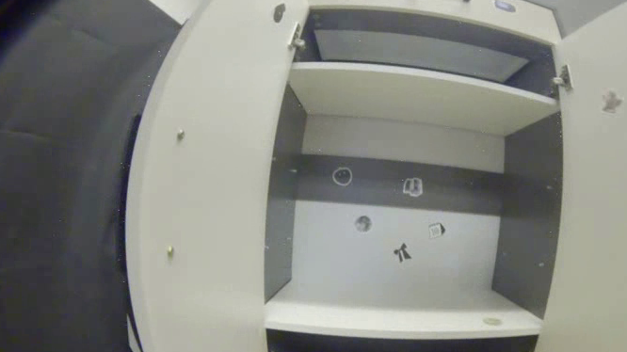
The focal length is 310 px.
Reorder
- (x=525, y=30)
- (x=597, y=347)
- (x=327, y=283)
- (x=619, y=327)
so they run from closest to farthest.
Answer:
(x=619, y=327) < (x=597, y=347) < (x=525, y=30) < (x=327, y=283)

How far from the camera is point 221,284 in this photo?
0.301m

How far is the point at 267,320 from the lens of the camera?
16.30 inches

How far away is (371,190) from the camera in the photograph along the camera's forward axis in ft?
2.270

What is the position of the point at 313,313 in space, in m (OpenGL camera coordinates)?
(-0.009, -0.257, -0.453)

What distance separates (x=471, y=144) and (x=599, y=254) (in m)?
0.467

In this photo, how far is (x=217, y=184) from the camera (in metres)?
0.299

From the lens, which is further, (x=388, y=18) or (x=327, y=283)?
(x=327, y=283)

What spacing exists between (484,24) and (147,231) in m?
0.641

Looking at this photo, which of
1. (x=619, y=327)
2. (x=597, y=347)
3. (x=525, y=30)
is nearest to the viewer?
(x=619, y=327)

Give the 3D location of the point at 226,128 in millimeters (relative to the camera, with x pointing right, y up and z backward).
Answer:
(-93, 60, -310)

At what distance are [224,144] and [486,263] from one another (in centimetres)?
67.5

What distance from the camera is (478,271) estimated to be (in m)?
0.632

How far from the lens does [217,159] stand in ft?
0.978

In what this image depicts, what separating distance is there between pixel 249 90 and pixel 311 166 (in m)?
0.387

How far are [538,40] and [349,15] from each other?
0.387 metres

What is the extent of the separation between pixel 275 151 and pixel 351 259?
0.354 metres

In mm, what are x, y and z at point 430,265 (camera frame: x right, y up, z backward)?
(280, -242, -651)

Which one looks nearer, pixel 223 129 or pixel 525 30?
pixel 223 129

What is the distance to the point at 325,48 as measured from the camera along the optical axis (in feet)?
2.271

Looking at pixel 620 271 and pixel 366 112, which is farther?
pixel 366 112

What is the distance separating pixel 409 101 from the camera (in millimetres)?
576

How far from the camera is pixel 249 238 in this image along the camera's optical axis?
38.3 cm
